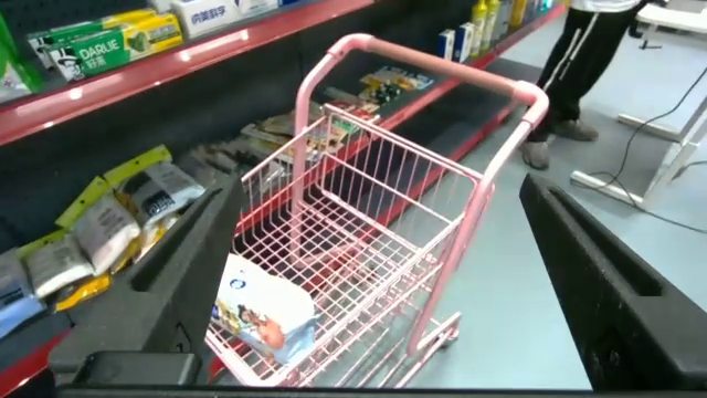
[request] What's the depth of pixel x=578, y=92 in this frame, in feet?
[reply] 5.4
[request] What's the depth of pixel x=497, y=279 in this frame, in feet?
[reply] 4.3
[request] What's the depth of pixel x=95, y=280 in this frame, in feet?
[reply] 2.5
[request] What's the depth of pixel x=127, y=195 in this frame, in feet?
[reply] 2.8
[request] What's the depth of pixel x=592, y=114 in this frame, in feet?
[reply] 6.6
